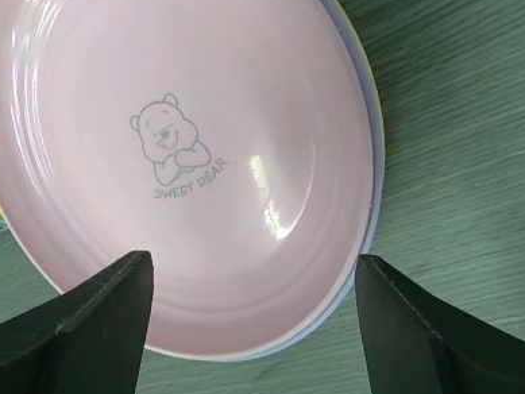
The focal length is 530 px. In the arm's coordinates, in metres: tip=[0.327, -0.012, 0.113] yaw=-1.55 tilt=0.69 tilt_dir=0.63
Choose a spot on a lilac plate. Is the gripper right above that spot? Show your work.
Lilac plate: pixel (373, 166)
Spot straight below the gripper: (328, 193)
Offset right in the image ≈ 0.020 m
Offset up in the image ≈ 0.017 m
Image right, in the arm's axes = (cos(yaw), sin(yaw)) = (cos(-1.55), sin(-1.55)) = (0.021, -1.000)
Image up, in the arm's axes = (-sin(yaw), cos(yaw)) = (1.000, 0.021)
Move = offset right · image right + offset up · image up = 0.020 · (0.021, -1.000) + 0.017 · (1.000, 0.021) = (0.017, -0.020) m
Goal = tip + move = (0.327, -0.012) + (0.017, -0.020) = (0.344, -0.032) m
Length of the move = √(0.017² + (-0.020)²) = 0.026 m
Lined up (within 0.02 m)? 0.026 ≥ 0.02, so no
